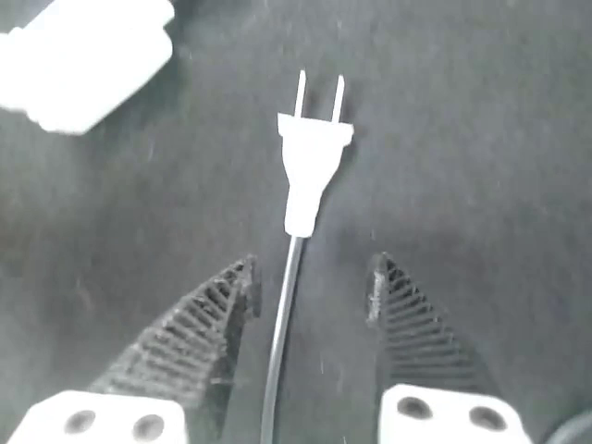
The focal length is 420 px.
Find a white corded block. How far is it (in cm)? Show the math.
Position in the image: (313, 143)
Endpoints: (282, 154), (341, 154)
Size in the image = 341 − 282 = 59 px
Physical size ≈ 2.0 cm
Distance from the camera = focal length × physical size ÷ size in the image = 420 × 2.0 ÷ 59 = 14.2 cm
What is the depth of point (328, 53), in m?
0.145
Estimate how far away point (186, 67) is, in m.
0.151
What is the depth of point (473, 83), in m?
0.142
